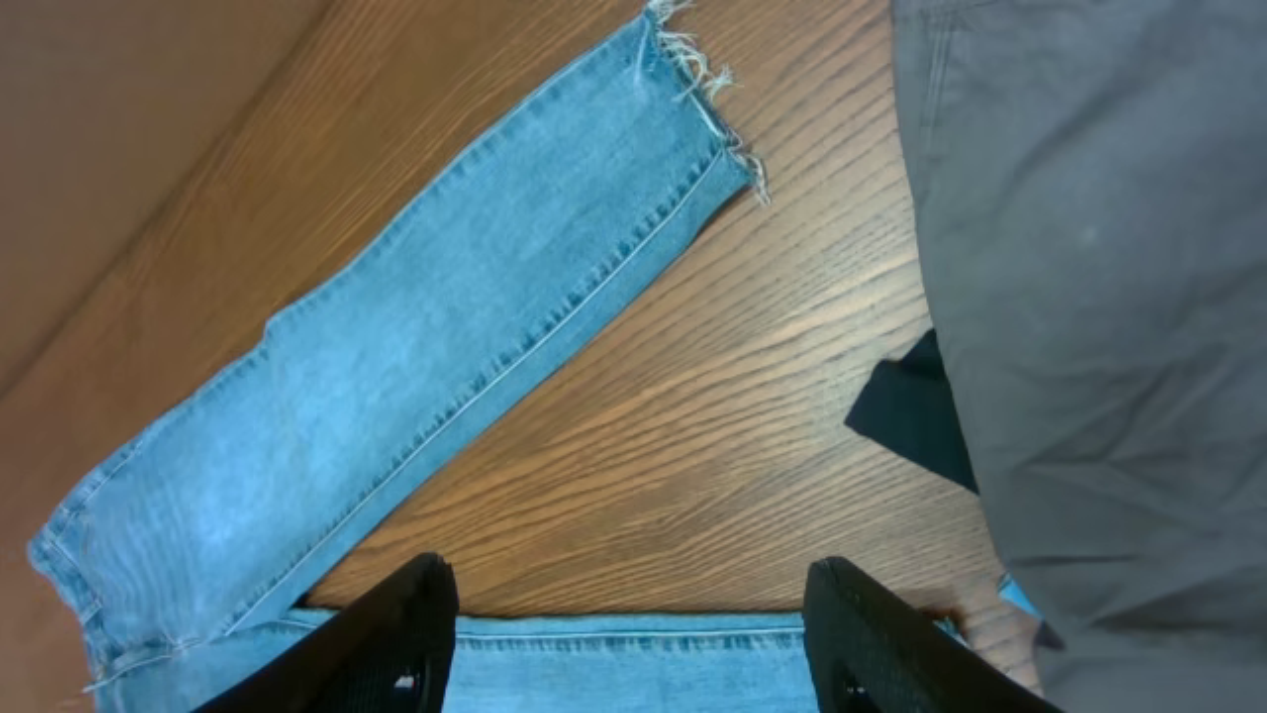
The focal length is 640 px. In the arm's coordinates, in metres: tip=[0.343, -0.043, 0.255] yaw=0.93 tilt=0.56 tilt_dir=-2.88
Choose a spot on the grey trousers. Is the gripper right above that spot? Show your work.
Grey trousers: pixel (1083, 101)
Going straight down, the gripper lands at: (855, 381)
Gap right in the image ≈ 0.089 m
Gap up in the image ≈ 0.127 m
Image right, in the arm's axes = (cos(yaw), sin(yaw)) = (cos(0.93), sin(0.93)) = (0.598, 0.802)
Image up, in the arm's axes = (-sin(yaw), cos(yaw)) = (-0.802, 0.598)
Move = gap right × image right + gap up × image up = 0.089 × (0.598, 0.802) + 0.127 × (-0.802, 0.598) = (-0.049, 0.147) m
New position = tip + move = (0.343, -0.043) + (-0.049, 0.147) = (0.294, 0.104) m
Distance to move = √((-0.049)² + 0.147²) = 0.155 m
Lined up (within 0.02 m)? 0.155 ≥ 0.02, so no
